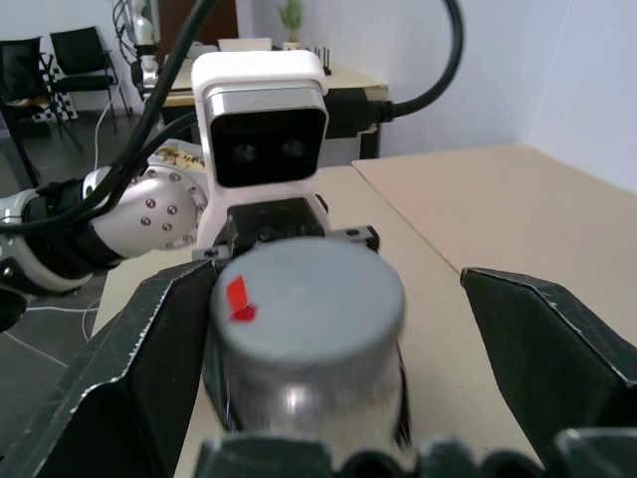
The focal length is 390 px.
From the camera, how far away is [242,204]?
167 millimetres

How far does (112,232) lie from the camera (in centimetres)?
24.2

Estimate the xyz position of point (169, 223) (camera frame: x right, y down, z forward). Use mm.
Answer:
(-89, -8, 245)

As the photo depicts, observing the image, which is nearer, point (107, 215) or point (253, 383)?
point (253, 383)

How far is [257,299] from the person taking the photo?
0.092 meters

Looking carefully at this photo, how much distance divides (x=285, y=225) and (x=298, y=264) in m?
0.052

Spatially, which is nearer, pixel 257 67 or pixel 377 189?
pixel 257 67

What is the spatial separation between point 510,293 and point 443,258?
409 mm

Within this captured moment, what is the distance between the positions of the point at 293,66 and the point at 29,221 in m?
0.203

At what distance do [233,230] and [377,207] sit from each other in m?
0.451

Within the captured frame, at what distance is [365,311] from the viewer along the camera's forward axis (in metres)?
0.090

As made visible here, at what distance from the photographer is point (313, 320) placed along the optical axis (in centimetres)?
8.7

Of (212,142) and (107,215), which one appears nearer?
(212,142)

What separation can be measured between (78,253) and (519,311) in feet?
0.838

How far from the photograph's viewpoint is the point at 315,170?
0.545 ft

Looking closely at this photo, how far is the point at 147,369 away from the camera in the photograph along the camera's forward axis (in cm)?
6.0

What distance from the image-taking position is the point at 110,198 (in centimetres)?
20.3

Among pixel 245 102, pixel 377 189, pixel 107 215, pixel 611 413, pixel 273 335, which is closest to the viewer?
pixel 611 413

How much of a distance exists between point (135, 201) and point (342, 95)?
0.464ft

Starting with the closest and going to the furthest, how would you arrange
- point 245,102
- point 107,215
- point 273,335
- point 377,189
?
point 273,335 < point 245,102 < point 107,215 < point 377,189

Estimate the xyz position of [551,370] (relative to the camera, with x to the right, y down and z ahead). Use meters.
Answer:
(0.042, 0.024, 0.069)

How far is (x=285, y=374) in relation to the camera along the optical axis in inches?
3.12

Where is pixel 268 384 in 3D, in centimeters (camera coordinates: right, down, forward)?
(-0.9, 3.1, 8.2)
